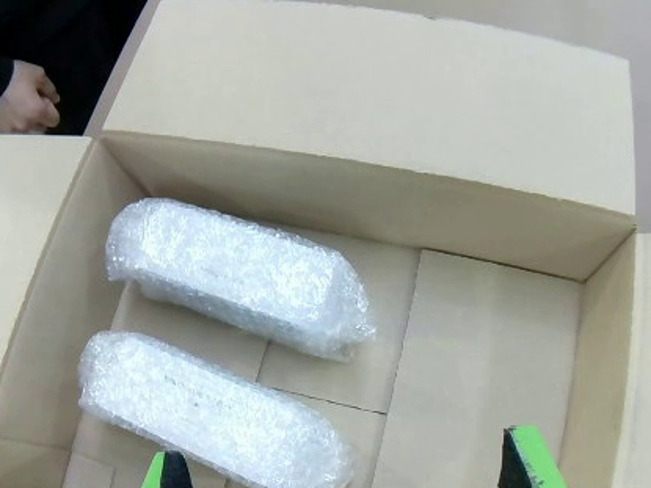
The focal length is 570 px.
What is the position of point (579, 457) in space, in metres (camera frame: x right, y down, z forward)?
(0.159, 0.129, 0.311)

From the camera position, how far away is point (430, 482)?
13.64 inches

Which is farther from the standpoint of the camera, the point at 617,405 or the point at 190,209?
the point at 190,209

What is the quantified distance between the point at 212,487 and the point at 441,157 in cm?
26.2

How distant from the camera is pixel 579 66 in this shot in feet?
1.12

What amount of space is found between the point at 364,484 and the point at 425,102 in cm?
24.7

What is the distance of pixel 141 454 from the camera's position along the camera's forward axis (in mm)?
371

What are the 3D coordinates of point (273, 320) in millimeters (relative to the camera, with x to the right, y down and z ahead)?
(-30, 45, 332)

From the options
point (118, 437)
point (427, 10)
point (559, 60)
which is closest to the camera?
point (559, 60)

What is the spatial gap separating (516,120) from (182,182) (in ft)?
0.77

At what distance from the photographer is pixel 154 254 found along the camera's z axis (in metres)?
0.34

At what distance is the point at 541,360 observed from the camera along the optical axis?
0.37 m

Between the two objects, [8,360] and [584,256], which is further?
[584,256]

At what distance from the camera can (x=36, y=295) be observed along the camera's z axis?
0.32 m

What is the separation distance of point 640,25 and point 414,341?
408 mm

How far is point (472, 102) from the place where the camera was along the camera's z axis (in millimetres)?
335

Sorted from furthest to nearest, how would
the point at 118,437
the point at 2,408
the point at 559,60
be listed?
the point at 118,437, the point at 559,60, the point at 2,408

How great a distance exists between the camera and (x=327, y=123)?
0.34 m

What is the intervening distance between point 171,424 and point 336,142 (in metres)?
0.19

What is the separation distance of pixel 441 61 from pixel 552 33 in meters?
0.22

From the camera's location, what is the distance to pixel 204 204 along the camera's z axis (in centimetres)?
43.0

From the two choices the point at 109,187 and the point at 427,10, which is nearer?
the point at 109,187

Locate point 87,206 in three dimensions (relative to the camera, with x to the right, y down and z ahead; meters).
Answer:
(-0.161, -0.028, 0.362)
